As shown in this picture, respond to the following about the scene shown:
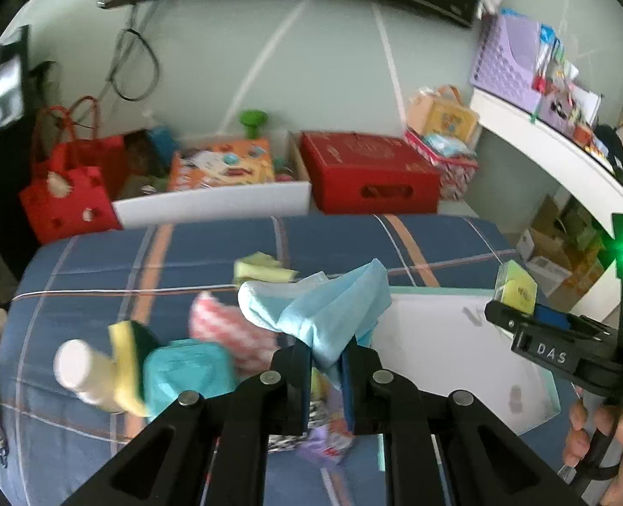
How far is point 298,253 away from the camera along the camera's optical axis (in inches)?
16.20

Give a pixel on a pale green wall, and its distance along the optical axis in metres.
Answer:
(314, 72), 0.597 metres

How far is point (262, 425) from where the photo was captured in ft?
0.190

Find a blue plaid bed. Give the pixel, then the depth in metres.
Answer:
[194,247], 0.397 metres

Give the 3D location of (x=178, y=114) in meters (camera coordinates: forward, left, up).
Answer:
(0.586, 0.370, 0.384)

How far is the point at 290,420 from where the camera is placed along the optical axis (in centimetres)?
6.3

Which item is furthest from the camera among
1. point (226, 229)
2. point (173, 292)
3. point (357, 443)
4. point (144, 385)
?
point (226, 229)

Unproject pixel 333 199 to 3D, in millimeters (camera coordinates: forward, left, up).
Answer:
(573, -48, 119)

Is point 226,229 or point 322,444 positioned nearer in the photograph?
point 322,444

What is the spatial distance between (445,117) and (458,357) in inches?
26.94

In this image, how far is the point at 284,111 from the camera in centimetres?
66.4

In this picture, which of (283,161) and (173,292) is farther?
(283,161)

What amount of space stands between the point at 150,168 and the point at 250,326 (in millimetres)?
582

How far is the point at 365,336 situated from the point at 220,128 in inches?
28.61

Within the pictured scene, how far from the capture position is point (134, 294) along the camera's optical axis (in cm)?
31.6

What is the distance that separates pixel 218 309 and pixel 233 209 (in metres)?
0.280

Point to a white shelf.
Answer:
[549, 146]

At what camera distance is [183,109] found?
22.89 inches

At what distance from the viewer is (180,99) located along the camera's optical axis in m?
0.557

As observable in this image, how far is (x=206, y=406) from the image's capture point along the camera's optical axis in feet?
0.216
